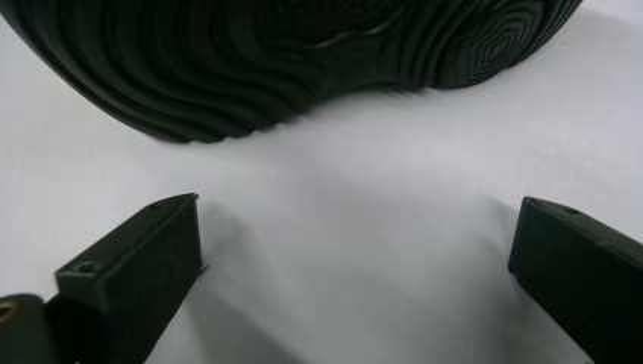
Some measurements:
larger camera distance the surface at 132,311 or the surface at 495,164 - The surface at 495,164
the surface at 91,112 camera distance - 12 centimetres
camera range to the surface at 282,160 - 11 centimetres
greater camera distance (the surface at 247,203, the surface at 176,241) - The surface at 247,203
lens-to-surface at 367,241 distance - 10 centimetres
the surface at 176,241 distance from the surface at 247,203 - 4 centimetres
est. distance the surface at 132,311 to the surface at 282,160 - 7 centimetres
